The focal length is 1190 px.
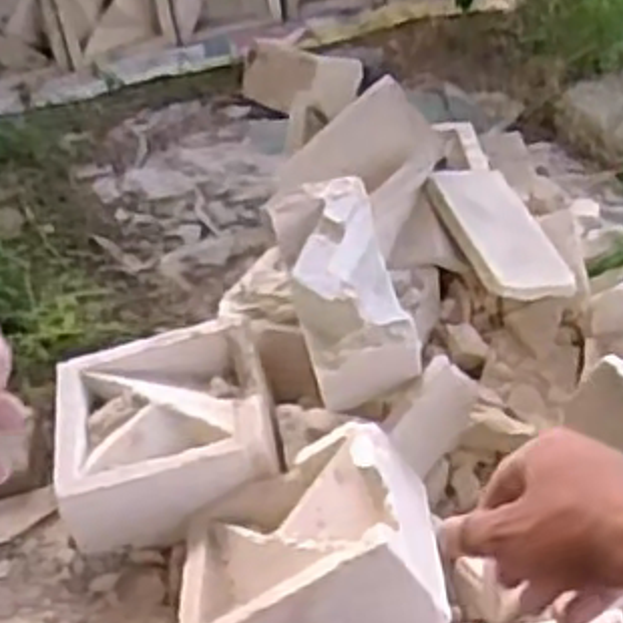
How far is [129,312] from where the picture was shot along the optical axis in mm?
1453

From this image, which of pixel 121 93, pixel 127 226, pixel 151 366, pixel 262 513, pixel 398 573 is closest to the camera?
pixel 398 573

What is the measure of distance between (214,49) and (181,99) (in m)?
0.17

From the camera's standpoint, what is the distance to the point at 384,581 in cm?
88.5

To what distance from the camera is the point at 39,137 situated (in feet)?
6.02

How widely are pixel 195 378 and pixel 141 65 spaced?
1.18 meters

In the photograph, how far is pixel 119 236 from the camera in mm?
1668

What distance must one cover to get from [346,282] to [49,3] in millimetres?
1241

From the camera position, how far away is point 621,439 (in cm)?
95.9

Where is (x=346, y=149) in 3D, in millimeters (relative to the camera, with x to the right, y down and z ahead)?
(40, -184, 1379)

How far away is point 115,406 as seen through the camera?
117.2 centimetres

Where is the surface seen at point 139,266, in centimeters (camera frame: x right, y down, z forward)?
(-22.8, -5.9, 159.2)

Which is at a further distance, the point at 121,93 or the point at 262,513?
the point at 121,93

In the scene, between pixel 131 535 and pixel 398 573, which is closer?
pixel 398 573

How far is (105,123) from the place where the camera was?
6.423ft

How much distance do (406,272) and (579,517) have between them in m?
0.86

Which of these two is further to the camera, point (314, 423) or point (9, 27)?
point (9, 27)

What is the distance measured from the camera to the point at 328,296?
3.652ft

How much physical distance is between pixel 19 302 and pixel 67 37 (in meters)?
0.92

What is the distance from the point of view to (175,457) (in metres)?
1.08

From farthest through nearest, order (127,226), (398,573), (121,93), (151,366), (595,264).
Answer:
(121,93) > (127,226) > (595,264) > (151,366) > (398,573)

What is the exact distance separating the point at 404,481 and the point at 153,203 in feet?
2.76

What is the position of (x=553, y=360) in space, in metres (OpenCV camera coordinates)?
(0.260, 0.053, 1.268)
